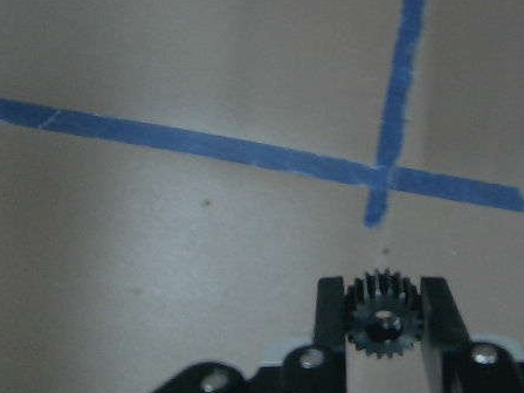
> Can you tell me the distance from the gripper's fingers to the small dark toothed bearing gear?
0.5 in
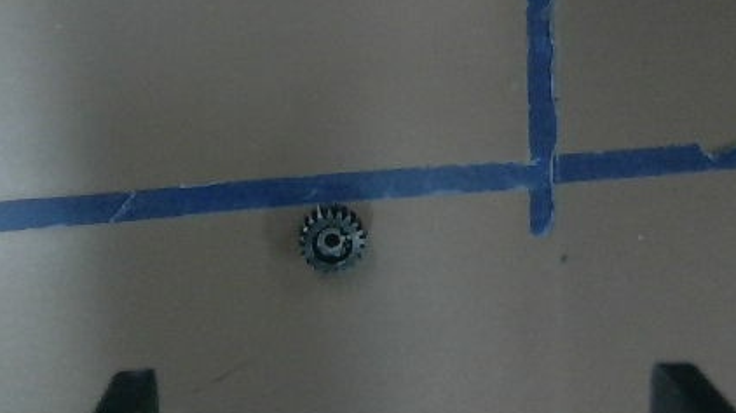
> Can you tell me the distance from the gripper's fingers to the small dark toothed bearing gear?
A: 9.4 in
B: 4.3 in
B
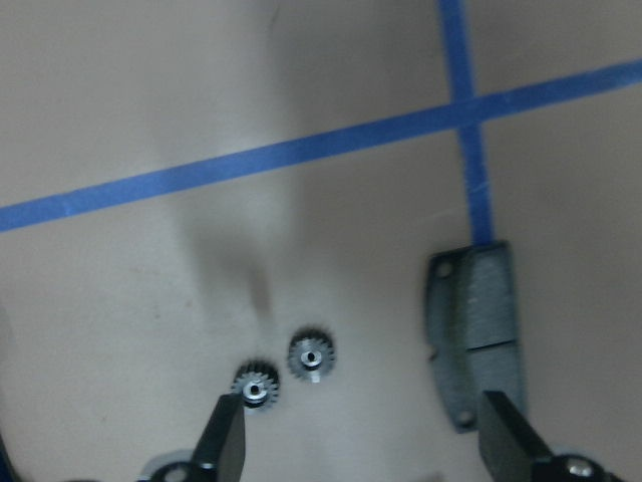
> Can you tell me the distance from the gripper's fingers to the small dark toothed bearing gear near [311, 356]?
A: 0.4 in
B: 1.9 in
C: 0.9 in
B
